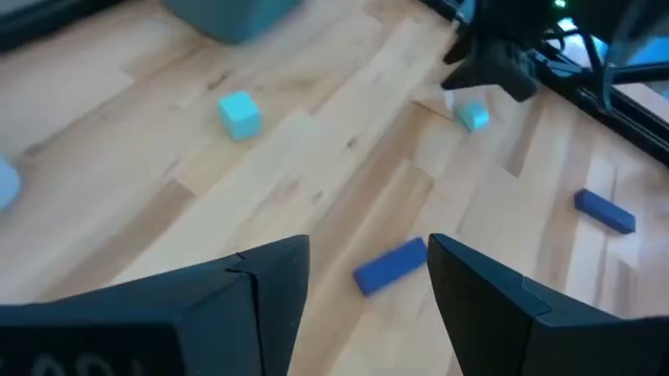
Operator: Vertical misalignment, gripper frame, to the light teal cube at pixel 240,111: how much and which way?
Robot: up 18 millimetres
Operator: Vertical misalignment, gripper frame, to the teal bin at pixel 233,20: how much and which way?
Robot: up 104 millimetres
Operator: sideways move needed to align with the light teal cube at pixel 240,111?
Robot: left 102 millimetres
Operator: Need the left-right offset of the teal bin at pixel 233,20 wrt the fingertips.
Robot: left 121 millimetres
